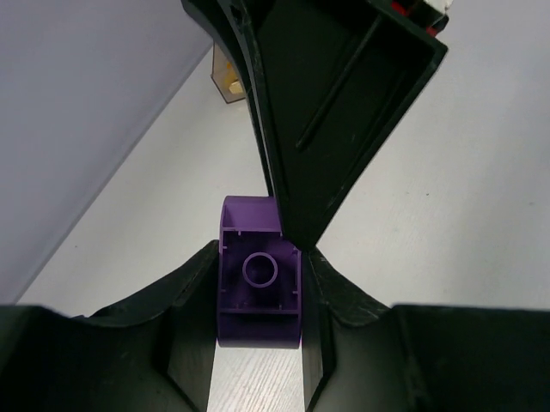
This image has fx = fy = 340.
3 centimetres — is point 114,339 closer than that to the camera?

no

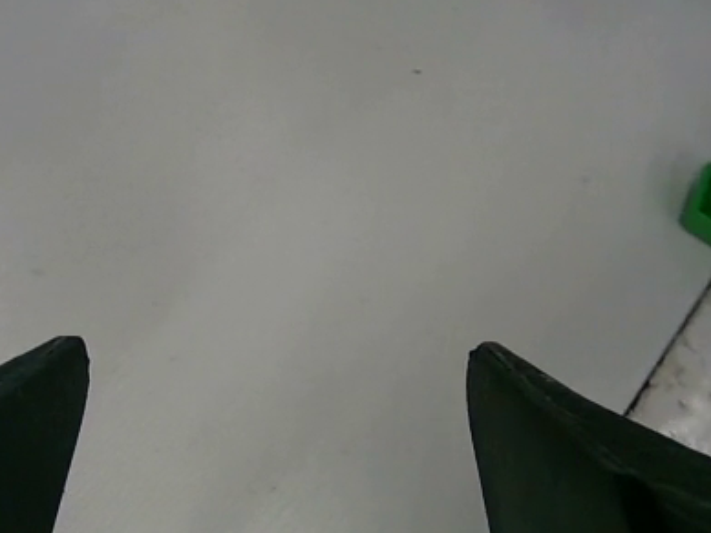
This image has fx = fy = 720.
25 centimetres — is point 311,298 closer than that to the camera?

no

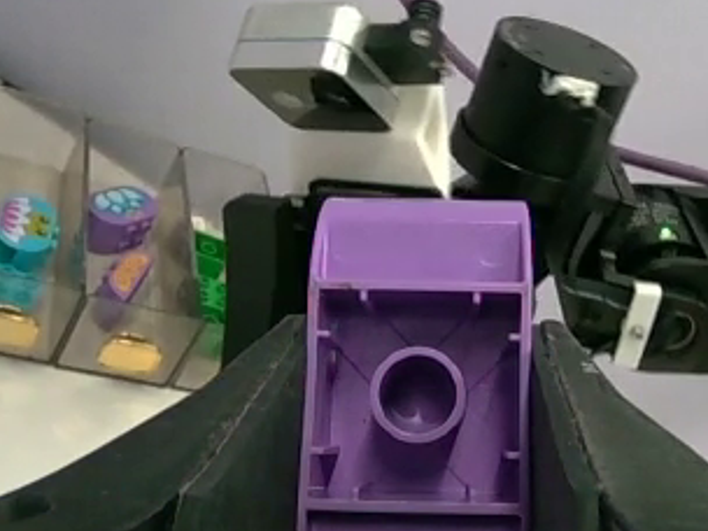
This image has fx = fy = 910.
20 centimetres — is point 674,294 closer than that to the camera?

no

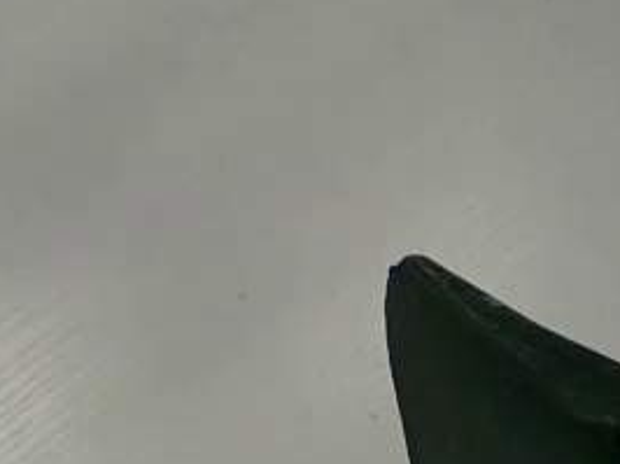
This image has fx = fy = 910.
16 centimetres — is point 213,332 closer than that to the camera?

no

